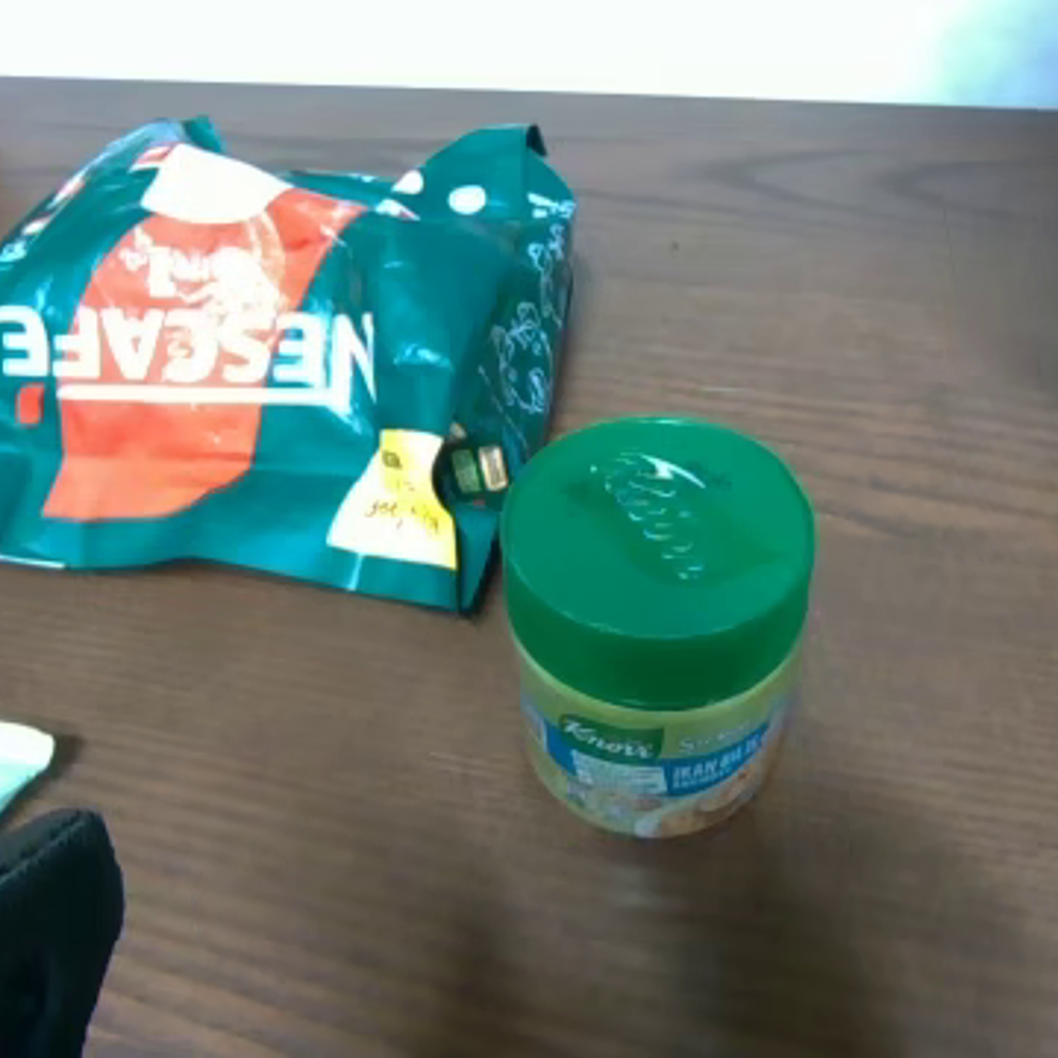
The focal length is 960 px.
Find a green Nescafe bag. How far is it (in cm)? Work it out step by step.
Position in the image: (224, 377)
Opposite edges: (199, 557), (240, 163)
Apparent span = √((240 − 199)² + (557 − 163)²) = 396 px
Real span ≈ 12.4 cm
Distance from the camera = focal length × real span ÷ apparent span = 960 × 12.4 ÷ 396 = 30.1 cm
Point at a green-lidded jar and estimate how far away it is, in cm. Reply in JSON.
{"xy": [656, 515], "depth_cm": 19.9}
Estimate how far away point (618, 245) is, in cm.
44.3
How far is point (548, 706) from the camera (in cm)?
20.7
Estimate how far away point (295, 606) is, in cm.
29.4
